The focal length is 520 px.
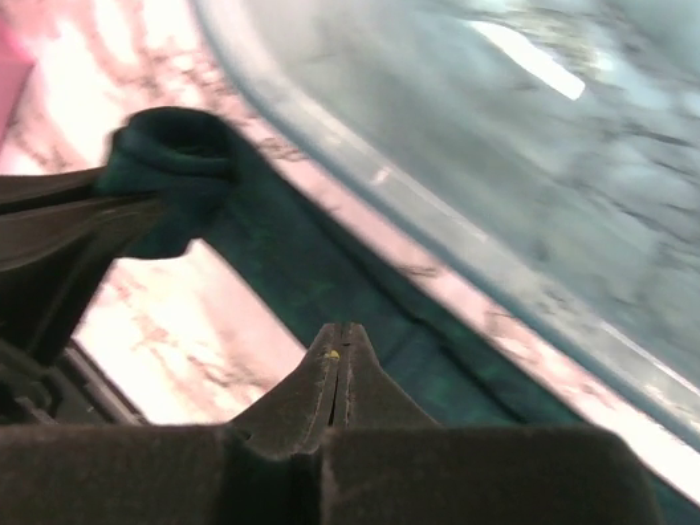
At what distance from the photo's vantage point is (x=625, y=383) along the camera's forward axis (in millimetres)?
197

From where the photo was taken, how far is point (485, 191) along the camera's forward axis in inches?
8.07

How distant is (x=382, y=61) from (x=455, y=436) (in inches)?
7.93

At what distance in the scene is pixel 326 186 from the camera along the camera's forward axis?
0.236 meters

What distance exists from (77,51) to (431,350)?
24.9 centimetres

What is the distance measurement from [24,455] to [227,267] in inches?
9.66

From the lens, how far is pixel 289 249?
0.244 m

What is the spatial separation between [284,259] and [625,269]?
14.5 cm

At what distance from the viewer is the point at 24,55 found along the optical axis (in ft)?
0.998

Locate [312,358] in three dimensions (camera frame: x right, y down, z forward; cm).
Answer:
(-0.8, 2.1, 11.5)

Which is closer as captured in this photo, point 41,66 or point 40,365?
point 40,365

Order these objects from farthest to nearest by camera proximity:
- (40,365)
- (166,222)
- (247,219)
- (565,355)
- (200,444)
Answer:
(247,219)
(166,222)
(565,355)
(40,365)
(200,444)

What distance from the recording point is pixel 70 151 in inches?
12.18

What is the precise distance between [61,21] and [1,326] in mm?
198

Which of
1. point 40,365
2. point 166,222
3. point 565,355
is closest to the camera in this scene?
point 40,365

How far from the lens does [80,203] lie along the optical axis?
182 mm

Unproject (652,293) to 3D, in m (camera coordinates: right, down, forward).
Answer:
(0.111, 0.011, 0.185)

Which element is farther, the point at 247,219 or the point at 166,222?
the point at 247,219

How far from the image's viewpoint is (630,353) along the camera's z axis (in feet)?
0.635

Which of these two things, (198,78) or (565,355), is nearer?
(565,355)

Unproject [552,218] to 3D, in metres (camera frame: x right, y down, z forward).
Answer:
(0.077, -0.017, 0.195)

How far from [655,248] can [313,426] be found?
157 millimetres

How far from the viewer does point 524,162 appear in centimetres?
19.5
